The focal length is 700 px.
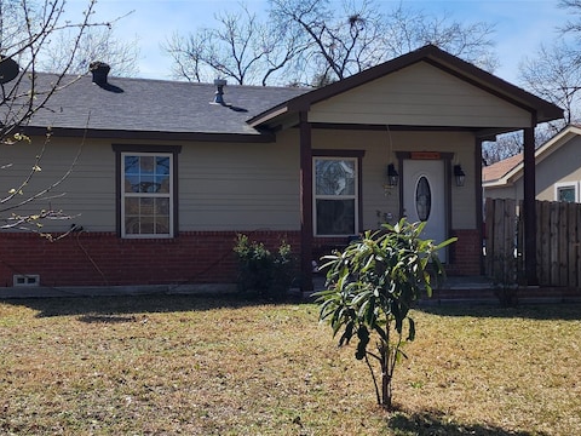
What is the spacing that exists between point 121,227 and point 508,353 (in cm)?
782

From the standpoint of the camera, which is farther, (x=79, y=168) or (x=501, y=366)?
(x=79, y=168)

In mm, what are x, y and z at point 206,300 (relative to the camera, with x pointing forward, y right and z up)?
(12228, -1464, -1443)

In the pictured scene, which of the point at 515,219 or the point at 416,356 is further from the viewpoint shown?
the point at 515,219

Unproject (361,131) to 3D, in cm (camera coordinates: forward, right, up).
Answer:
(1432, 145, 177)

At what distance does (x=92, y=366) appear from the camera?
7160 mm

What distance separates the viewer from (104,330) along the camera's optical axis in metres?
9.22

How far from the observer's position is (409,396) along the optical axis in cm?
616

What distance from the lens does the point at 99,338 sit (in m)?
8.64

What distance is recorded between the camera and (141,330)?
9.22 m

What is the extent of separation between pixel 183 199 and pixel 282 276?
259cm

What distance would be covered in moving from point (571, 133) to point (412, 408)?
16114mm

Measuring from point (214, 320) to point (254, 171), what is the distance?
174 inches

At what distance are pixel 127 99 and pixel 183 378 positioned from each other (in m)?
9.02

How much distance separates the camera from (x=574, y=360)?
7.43 metres

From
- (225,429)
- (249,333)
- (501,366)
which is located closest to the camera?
(225,429)

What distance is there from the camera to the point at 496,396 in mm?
6182

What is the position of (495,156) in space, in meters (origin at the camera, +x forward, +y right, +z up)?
(53.96, 15.90, 4.74)

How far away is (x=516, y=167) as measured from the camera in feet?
75.1

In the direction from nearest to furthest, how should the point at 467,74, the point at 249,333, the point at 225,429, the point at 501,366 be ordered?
the point at 225,429
the point at 501,366
the point at 249,333
the point at 467,74

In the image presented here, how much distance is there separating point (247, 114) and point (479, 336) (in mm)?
7736

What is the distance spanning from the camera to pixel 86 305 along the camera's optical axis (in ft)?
38.1

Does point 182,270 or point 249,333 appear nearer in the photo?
point 249,333
